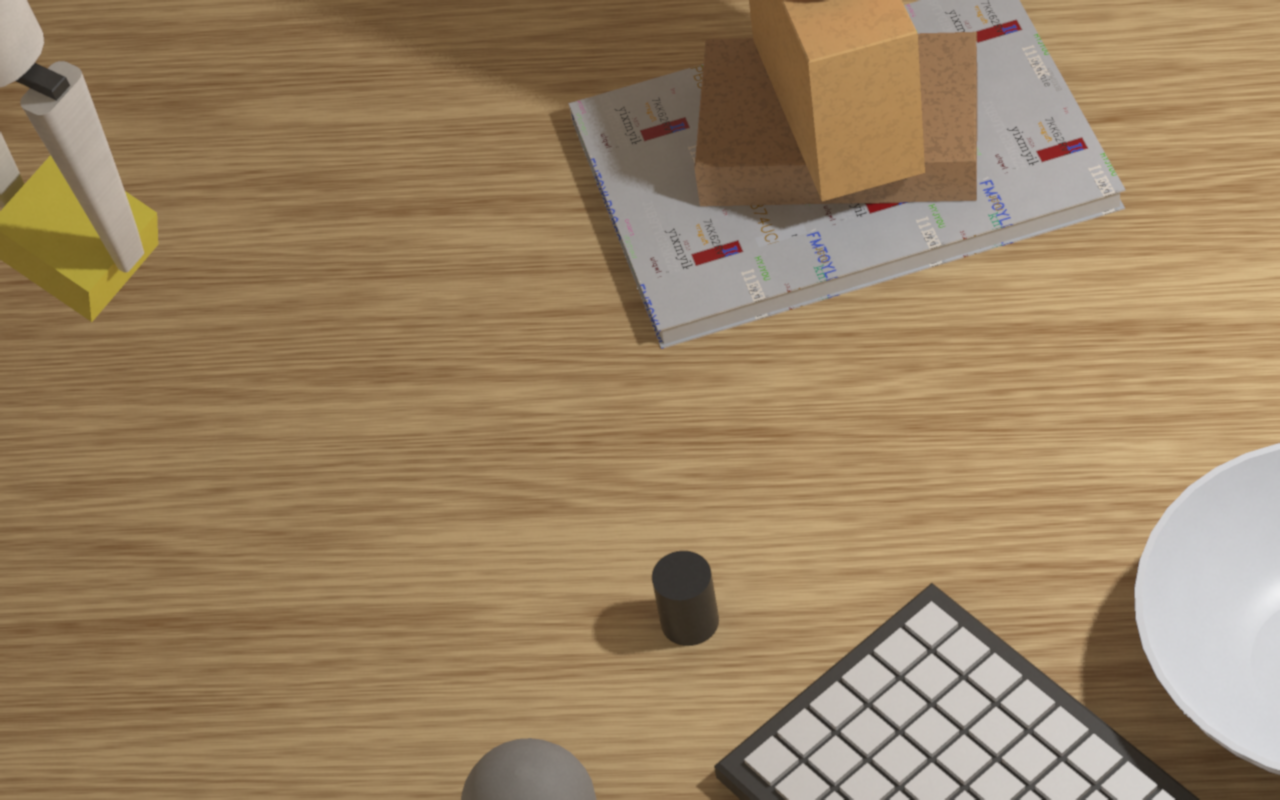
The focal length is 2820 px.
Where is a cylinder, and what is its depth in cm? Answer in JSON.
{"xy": [685, 598], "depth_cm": 121.7}
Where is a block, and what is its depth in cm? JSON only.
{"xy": [66, 242], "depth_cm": 116.0}
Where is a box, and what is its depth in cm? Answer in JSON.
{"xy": [846, 87], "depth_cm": 128.4}
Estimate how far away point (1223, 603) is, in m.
1.215
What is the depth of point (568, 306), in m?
1.375
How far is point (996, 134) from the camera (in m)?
1.393
